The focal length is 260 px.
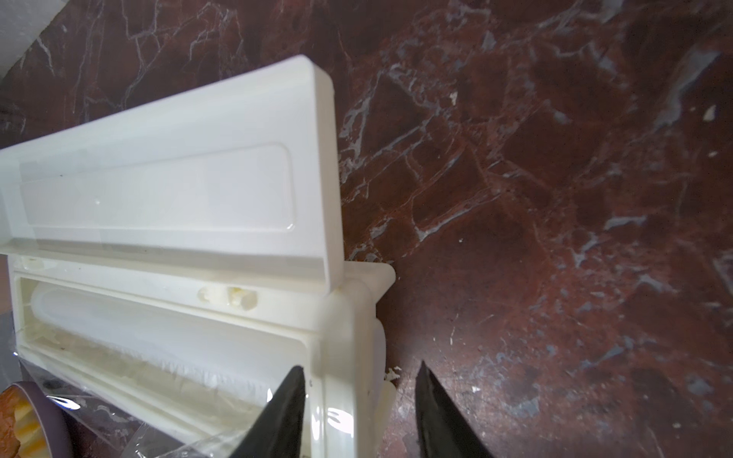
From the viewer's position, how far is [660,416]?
0.120 meters

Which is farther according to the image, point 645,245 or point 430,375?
point 645,245

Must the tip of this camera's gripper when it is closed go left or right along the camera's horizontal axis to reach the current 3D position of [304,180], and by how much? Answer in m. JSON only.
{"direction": "left", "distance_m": 0.019}

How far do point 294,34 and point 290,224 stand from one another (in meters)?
0.158

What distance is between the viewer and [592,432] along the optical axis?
131mm

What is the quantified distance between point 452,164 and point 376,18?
0.097 m

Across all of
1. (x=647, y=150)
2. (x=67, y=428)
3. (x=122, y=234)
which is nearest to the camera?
(x=647, y=150)

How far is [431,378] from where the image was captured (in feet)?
0.278

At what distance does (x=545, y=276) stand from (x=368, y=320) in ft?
0.332

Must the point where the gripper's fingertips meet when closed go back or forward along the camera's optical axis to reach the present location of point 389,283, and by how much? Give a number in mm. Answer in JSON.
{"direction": "forward", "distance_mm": 64}

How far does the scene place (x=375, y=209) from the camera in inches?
6.64

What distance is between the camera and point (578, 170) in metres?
0.125

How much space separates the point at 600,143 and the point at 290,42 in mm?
196

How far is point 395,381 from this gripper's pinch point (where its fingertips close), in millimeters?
92

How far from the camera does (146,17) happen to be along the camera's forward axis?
9.77 inches

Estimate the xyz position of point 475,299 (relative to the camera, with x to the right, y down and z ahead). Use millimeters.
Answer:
(68, 37, 149)

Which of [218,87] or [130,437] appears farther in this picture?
[130,437]

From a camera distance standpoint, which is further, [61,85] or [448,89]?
[61,85]

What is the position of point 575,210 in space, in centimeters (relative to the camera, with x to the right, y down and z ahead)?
(10.8, -0.9, 12.7)

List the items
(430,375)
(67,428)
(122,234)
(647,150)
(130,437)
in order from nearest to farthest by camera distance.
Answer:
1. (430,375)
2. (647,150)
3. (122,234)
4. (130,437)
5. (67,428)

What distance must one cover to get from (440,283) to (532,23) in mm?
134

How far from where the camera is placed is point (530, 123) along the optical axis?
132 millimetres

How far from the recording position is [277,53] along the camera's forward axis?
19.1cm

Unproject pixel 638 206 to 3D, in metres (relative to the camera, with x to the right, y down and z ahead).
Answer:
(0.129, -0.010, 0.118)

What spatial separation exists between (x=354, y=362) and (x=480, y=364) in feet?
0.316

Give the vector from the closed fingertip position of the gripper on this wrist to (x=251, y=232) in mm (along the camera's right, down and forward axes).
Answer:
(-43, -50, 7)

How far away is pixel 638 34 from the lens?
114 millimetres
